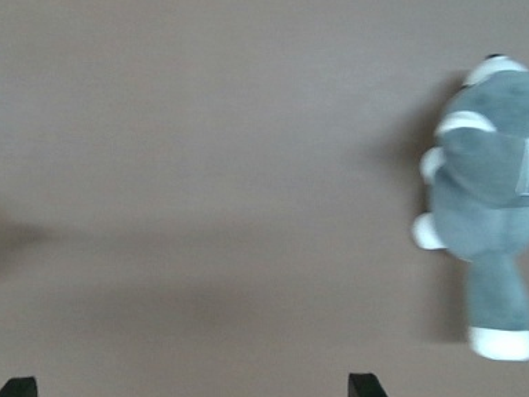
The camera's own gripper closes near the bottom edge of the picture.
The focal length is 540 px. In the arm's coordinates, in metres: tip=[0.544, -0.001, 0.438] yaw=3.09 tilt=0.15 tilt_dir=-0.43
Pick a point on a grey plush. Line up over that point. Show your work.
Grey plush: pixel (515, 133)
Where the gripper would land: (271, 218)
Offset right in the picture ≈ 0.203 m
Offset up in the picture ≈ 0.087 m
Picture right, in the arm's axes = (cos(yaw), sin(yaw)) = (cos(3.09), sin(3.09)) = (-0.999, 0.052)
Picture up, in the arm's axes = (-sin(yaw), cos(yaw)) = (-0.052, -0.999)
Move = offset right × picture right + offset up × picture up = 0.203 × (-0.999, 0.052) + 0.087 × (-0.052, -0.999) = (-0.207, -0.076) m
Target = tip + move = (0.544, -0.001) + (-0.207, -0.076) = (0.337, -0.077) m
Length of the move = √((-0.207)² + (-0.076)²) = 0.221 m
Lined up already (within 0.02 m)? 0.221 ≥ 0.02, so no
